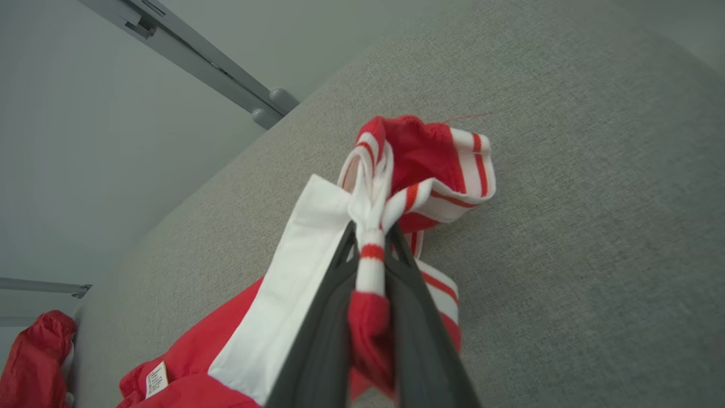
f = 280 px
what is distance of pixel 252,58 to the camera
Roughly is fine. Approximately 54cm
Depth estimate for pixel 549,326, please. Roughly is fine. Approximately 15cm
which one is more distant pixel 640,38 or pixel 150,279 Pixel 150,279
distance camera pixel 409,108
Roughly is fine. Approximately 24cm
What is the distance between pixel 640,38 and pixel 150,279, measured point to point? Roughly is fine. Approximately 57cm
